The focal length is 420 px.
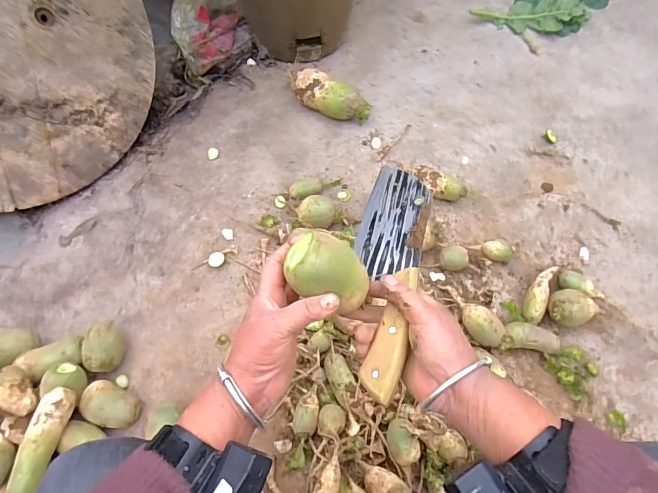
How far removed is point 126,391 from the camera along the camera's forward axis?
0.756m

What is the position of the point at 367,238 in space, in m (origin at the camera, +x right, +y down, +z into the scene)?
(0.041, -0.009, 0.449)

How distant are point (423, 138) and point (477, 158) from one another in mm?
141

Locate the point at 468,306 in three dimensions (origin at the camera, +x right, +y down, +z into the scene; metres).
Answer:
(0.262, 0.114, 0.790)

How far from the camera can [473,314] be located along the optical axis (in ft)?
2.542

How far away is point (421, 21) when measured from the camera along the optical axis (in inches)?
51.19

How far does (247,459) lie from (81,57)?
1.043m

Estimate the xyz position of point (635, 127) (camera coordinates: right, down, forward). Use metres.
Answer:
(0.777, -0.301, 1.063)

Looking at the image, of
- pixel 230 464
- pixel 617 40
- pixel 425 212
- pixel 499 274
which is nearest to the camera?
pixel 230 464

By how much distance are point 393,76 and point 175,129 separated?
61.6 cm

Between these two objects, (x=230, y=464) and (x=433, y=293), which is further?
(x=433, y=293)

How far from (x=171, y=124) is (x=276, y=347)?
0.961 metres

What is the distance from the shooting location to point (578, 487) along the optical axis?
0.843 feet

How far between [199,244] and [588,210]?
2.852 feet

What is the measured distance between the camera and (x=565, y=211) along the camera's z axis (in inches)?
37.10

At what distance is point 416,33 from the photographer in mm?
1287

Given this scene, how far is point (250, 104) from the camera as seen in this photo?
1.142 meters

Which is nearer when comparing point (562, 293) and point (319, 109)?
point (562, 293)

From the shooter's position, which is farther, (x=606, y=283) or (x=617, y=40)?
(x=617, y=40)

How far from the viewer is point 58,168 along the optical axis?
0.973 meters

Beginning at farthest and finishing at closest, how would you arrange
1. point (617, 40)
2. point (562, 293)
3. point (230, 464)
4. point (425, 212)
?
point (617, 40) > point (562, 293) > point (425, 212) > point (230, 464)

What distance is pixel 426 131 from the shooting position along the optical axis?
1.098 meters
